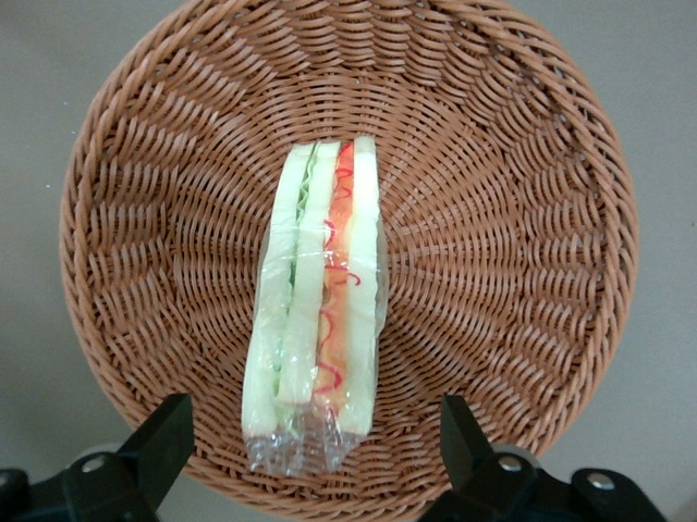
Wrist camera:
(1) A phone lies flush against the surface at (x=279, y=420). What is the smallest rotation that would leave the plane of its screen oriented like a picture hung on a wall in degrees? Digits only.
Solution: 71
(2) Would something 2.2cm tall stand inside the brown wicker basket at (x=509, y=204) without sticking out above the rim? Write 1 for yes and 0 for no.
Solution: 1
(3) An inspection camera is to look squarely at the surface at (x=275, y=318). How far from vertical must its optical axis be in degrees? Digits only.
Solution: 42
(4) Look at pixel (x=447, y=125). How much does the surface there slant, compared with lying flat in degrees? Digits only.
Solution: 6
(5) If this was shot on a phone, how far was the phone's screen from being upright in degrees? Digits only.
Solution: 80
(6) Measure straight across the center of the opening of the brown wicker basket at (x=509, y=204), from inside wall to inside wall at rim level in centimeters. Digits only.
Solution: 27.4
